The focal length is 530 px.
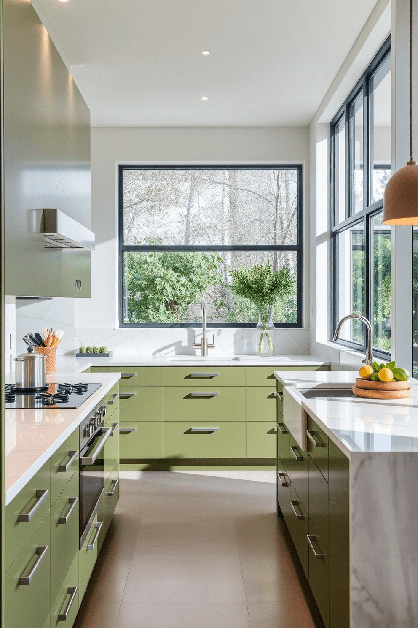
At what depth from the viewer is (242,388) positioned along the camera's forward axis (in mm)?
4203

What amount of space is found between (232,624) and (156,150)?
155 inches

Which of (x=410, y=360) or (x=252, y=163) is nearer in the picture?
(x=410, y=360)

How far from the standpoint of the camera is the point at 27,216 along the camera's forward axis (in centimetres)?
201

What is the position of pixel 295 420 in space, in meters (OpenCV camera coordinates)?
(0.39, 0.48, 2.39)

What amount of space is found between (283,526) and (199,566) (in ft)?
2.25

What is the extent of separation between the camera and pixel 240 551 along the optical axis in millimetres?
2848

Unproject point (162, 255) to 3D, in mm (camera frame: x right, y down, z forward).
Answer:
(-444, -556, 5012)

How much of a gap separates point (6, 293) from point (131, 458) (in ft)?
8.79

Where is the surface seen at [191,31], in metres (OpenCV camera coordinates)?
(-0.11, -1.70, 3.17)

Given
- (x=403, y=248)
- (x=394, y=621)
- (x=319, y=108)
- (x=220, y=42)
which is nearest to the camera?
(x=394, y=621)

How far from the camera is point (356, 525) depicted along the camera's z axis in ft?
5.00

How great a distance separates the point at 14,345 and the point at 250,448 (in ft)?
6.52

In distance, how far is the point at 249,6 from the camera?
9.53 ft

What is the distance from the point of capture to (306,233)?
4.92 meters

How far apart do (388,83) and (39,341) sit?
2693mm

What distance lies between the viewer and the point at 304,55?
350 centimetres

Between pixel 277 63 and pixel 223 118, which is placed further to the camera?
pixel 223 118

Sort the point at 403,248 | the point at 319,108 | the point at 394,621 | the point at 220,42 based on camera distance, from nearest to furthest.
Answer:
the point at 394,621 < the point at 403,248 < the point at 220,42 < the point at 319,108

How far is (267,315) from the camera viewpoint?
4758 mm

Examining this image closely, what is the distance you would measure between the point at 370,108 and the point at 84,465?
286 cm

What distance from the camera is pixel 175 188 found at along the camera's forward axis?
5.00 meters
